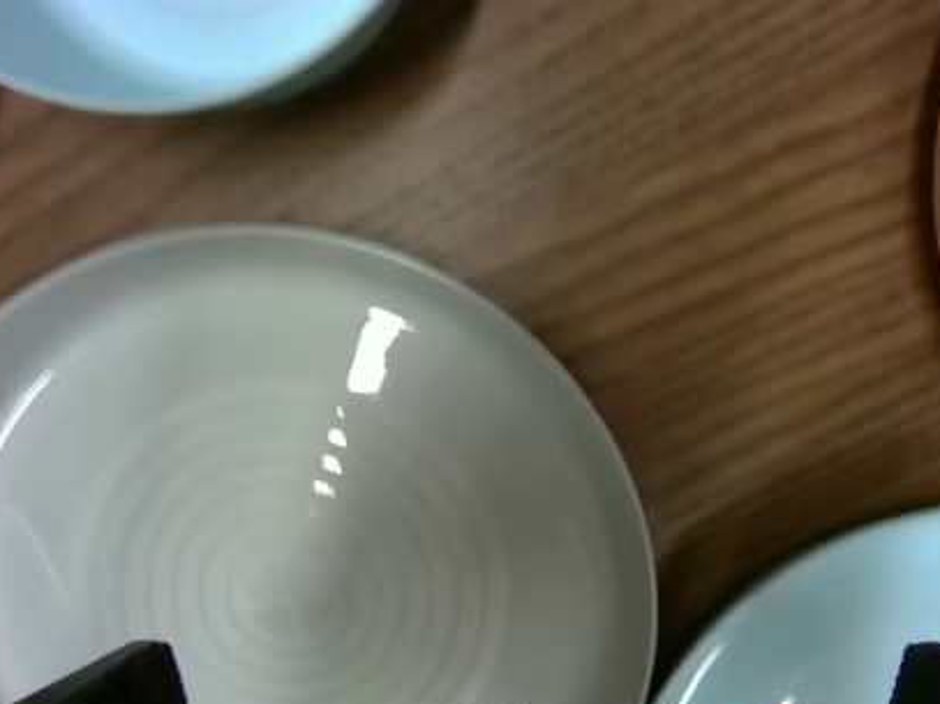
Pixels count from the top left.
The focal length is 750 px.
To set a sponge in the same half of the image as the part of the light blue bowl at [107, 56], should the robot put it in the right or left half?
left
If the camera turned toward the light blue bowl at [107, 56] and badly overshot, from which edge of the view would the light blue bowl at [107, 56] leave, left or right?
right
